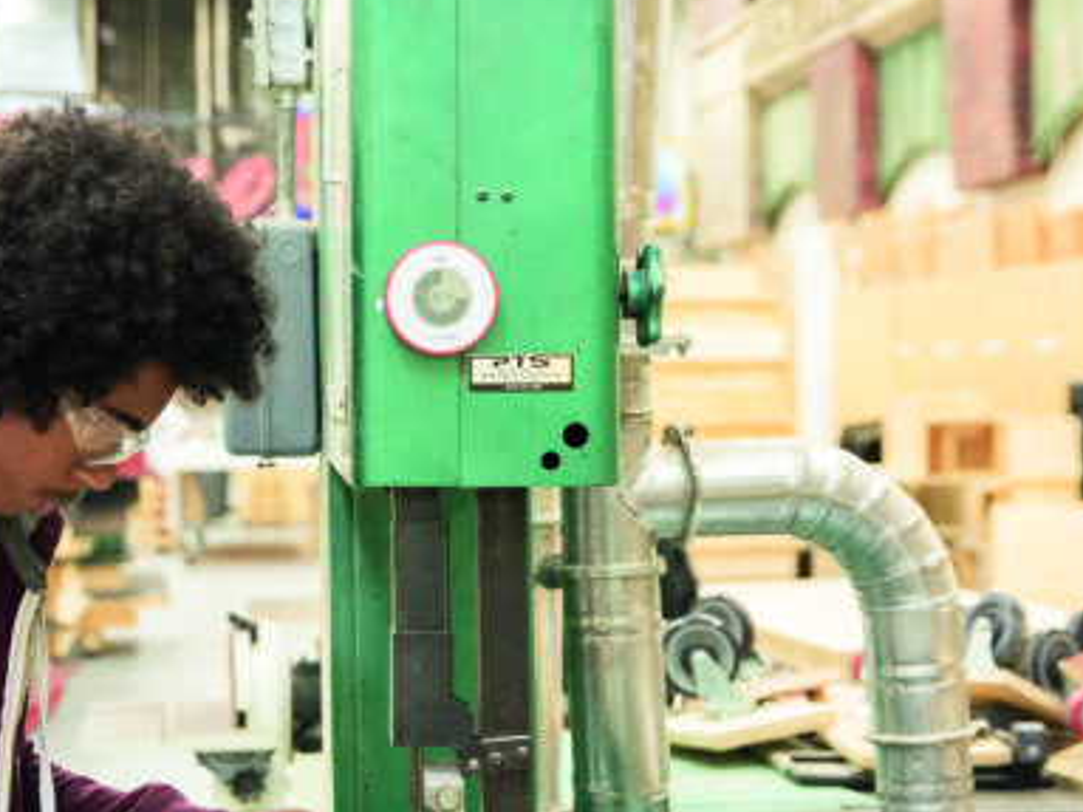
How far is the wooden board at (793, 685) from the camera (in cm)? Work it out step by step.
Opposite edges: (741, 690), (846, 678)
Physical span ≈ 17.2 cm
Apparent span = √((846 − 741)² + (690 − 678)²) = 106 px
Focal length ≈ 1590 px
Depth = focal length × physical span / apparent span = 1590 × 17.2 / 106 = 258.0 cm
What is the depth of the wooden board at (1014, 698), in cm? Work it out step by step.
Opposite edges: (966, 683), (1067, 708)
Physical span ≈ 15.7 cm
Apparent span = √((1067 − 966)² + (708 − 683)²) = 104 px
Depth = focal length × physical span / apparent span = 1590 × 15.7 / 104 = 240.0 cm
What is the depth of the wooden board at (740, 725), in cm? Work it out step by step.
Opposite edges: (667, 738), (832, 716)
Physical span ≈ 24.9 cm
Apparent span = √((832 − 667)² + (738 − 716)²) = 166 px
Depth = focal length × physical span / apparent span = 1590 × 24.9 / 166 = 238.5 cm
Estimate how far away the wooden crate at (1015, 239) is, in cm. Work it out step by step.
Opposite edges: (1019, 205), (1018, 265)
Physical span ≈ 26.8 cm
Apparent span = √((1019 − 1018)² + (265 − 205)²) = 60 px
Depth = focal length × physical span / apparent span = 1590 × 26.8 / 60 = 710.2 cm
